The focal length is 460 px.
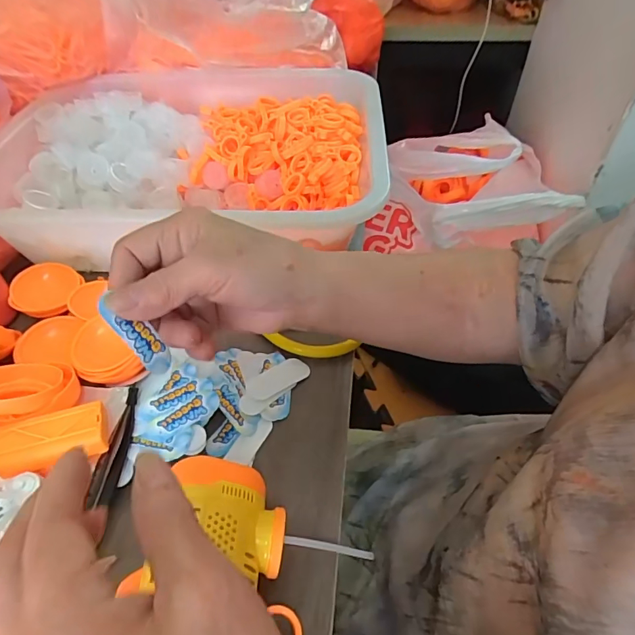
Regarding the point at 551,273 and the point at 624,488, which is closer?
the point at 624,488

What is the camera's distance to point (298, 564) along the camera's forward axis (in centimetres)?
26.6

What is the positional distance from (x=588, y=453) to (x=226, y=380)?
229 millimetres

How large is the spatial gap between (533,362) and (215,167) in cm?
34.1

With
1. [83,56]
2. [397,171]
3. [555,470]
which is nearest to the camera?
[555,470]

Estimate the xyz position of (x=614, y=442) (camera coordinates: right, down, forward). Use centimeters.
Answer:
(12.3, 5.2, 19.3)

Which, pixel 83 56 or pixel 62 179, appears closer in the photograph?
pixel 62 179

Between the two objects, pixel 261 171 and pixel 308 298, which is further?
pixel 261 171

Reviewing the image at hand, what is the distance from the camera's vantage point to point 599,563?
0.169 m

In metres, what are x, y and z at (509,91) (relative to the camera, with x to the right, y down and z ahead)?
(0.420, -0.495, 1.023)

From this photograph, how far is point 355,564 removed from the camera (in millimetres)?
383

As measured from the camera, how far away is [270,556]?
0.241 meters

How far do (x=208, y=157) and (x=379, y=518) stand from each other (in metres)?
0.378

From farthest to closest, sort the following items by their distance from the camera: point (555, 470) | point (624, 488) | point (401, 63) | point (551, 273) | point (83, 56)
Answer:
point (401, 63), point (83, 56), point (551, 273), point (555, 470), point (624, 488)

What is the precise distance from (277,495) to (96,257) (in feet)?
0.889

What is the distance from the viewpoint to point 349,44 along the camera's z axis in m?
0.698

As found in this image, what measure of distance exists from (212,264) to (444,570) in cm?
22.0

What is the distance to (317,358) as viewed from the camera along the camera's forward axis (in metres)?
0.358

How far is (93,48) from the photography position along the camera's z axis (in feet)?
1.728

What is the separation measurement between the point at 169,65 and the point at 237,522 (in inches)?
20.76

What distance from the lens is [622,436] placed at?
0.624 ft

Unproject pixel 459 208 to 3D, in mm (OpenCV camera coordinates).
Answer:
(168, -130, 553)

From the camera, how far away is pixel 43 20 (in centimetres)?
46.5
